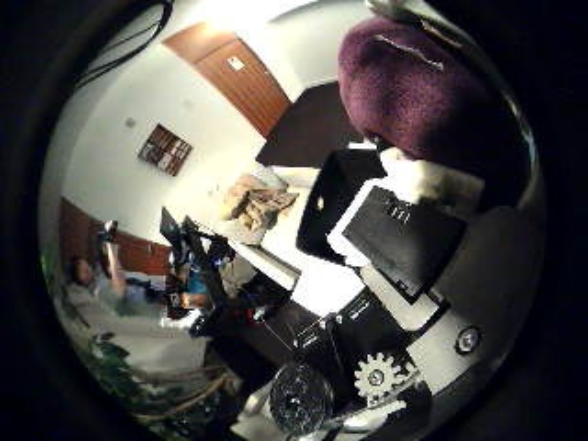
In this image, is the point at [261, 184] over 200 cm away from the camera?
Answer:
Nope
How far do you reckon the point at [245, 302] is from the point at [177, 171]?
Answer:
197.1 cm
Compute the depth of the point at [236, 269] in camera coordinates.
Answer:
123.1 cm
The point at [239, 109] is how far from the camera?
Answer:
198.9 cm
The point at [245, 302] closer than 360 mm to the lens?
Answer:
Nope
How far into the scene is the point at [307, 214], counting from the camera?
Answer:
32.1 cm
